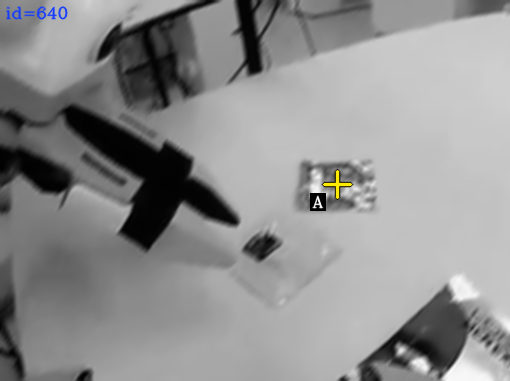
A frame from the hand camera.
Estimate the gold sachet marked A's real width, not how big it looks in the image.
Around 6.4 centimetres

